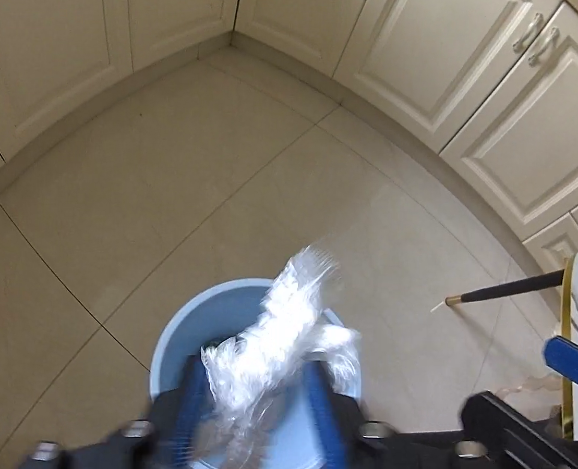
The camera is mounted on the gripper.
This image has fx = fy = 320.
Q: How do the surface at (152, 100) and the surface at (107, 259) compare, which is closer to the camera?
A: the surface at (107, 259)
Q: What distance is there between the surface at (84, 146) and the surface at (165, 226)? [meters]
A: 0.358 m
Q: The surface at (33, 419) to the surface at (107, 259), how far? [meters]
A: 0.376 m
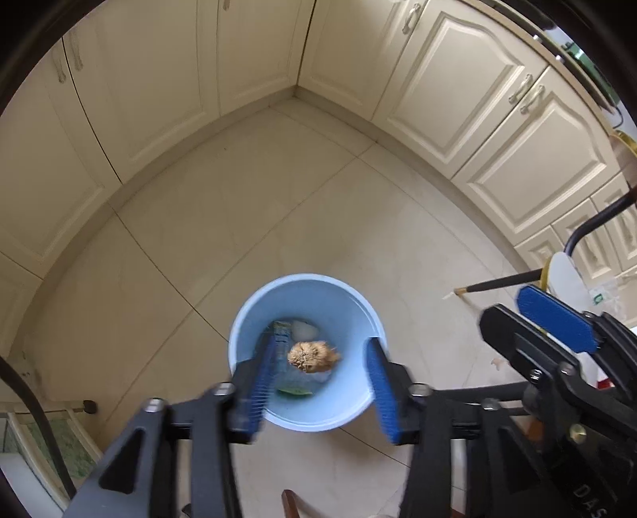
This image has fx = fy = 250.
Q: How do the surface at (228, 117) and the surface at (143, 124) compare, which is closer to the camera?
A: the surface at (143, 124)
Q: What distance is there between the surface at (149, 245) and the surface at (228, 117)? [meters]
A: 0.575 m
Q: The surface at (323, 269) to the surface at (143, 124), how far? [meters]
A: 0.726 m
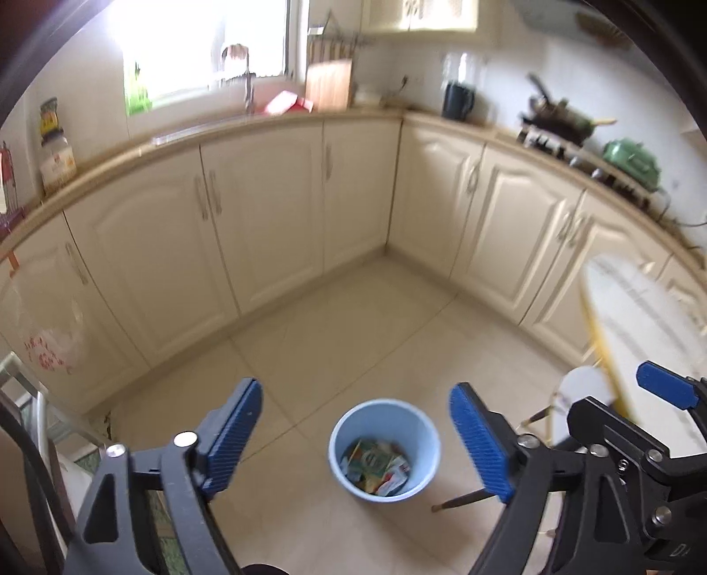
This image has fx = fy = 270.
Q: How do the surface at (218, 431) and the surface at (221, 216) compare, which is closer to the camera?
A: the surface at (218, 431)
Q: What distance is there between the surface at (121, 303) and the surface at (293, 197)? [meters]
A: 0.700 m
Q: The surface at (455, 266) to the surface at (436, 368), how far? [meters]
A: 0.510 m
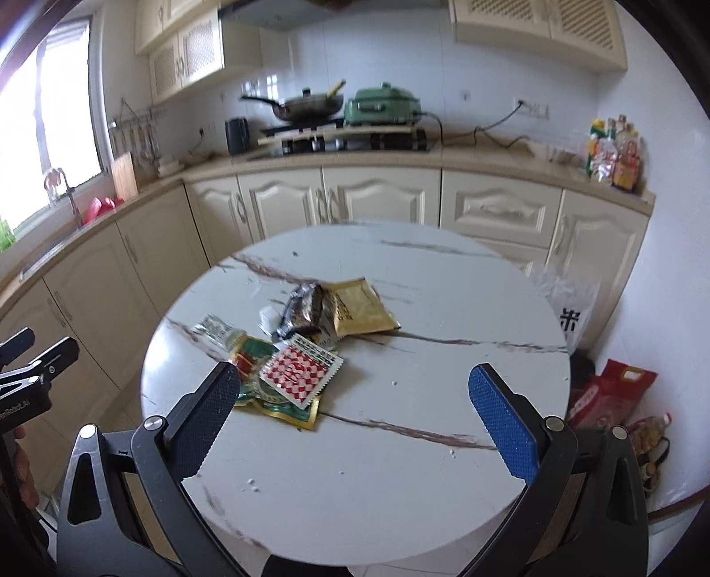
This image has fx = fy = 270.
Q: How do the surface at (271, 436) and the surface at (478, 187) compare, which is closer to the camera?
A: the surface at (271, 436)
Q: What distance is there between the surface at (269, 495) and the surface at (159, 378)? [meters]
A: 0.205 m
Q: The surface at (314, 62) to the surface at (271, 436), how far? [meters]
A: 1.607 m
